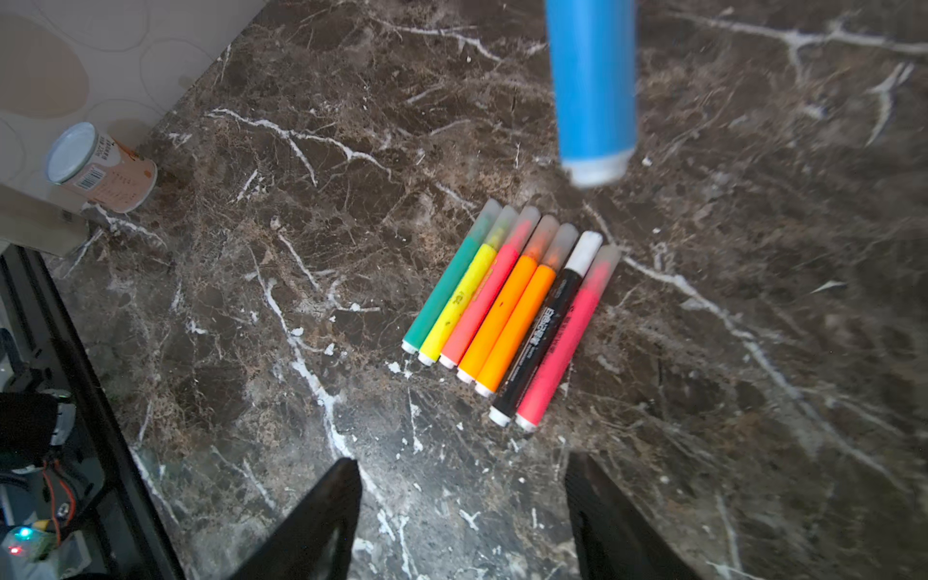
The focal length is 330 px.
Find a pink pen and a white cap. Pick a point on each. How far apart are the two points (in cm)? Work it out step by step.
Pink pen: at (562, 349), depth: about 22.3 cm
White cap: at (591, 238), depth: about 23.9 cm
Gap across the image: about 7.8 cm
Depth gap = 23.9 - 22.3 = 1.6 cm
Straight-line distance = sqrt(gap across the image^2 + depth gap^2) = sqrt(7.8^2 + 1.6^2) = 8.0 cm
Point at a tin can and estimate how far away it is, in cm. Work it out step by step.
Pixel: (92, 166)
Edge pixels: (84, 196), (117, 141)
Size in pixels = sqrt((117 - 84)^2 + (196 - 141)^2) = 64 px
True size: about 6.9 cm
Depth = focal length * true size / size in pixels = 330 * 6.9 / 64 = 35.6 cm
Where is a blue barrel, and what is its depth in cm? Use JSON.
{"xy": [610, 131], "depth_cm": 6.8}
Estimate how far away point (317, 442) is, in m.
0.258
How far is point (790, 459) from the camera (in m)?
0.184
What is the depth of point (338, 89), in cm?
37.7
